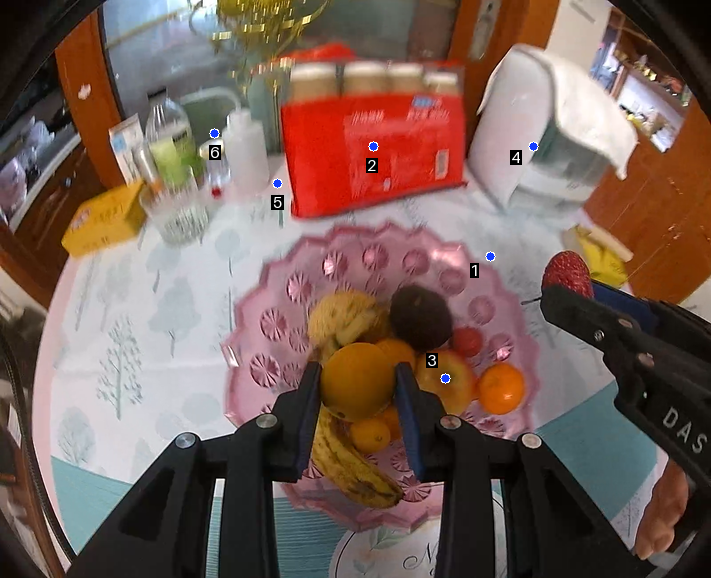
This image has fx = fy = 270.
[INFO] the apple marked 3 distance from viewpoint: 20.5cm
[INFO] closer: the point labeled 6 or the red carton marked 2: the red carton marked 2
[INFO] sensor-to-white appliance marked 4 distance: 27.6cm
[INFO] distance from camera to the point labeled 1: 35.4cm
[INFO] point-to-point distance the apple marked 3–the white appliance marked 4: 34.0cm
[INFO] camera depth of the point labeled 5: 39.3cm
